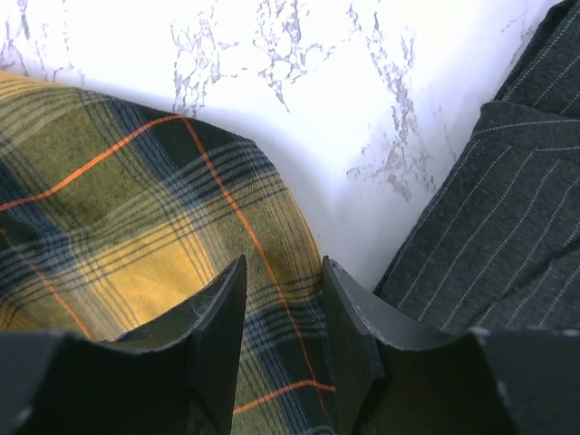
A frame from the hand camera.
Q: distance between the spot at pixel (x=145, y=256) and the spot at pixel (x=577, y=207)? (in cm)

18.7 centimetres

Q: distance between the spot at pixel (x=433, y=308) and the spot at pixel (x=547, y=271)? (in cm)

4.9 centimetres

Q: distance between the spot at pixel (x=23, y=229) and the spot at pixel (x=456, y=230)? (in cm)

18.5 centimetres

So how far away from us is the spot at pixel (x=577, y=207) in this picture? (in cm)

14.7 centimetres

